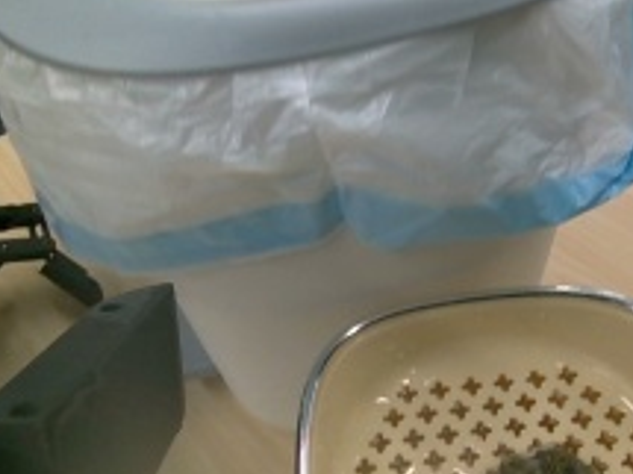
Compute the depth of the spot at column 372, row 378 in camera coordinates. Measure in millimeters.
Approximately 241 millimeters.
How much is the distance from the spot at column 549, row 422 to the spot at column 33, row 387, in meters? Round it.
Around 0.20 meters, point to point.
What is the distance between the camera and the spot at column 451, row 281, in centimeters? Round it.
25 centimeters from the camera.
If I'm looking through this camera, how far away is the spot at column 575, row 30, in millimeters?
It's 167 millimeters away.
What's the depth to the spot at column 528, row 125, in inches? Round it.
Maybe 7 inches.
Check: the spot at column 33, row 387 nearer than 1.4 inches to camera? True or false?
False
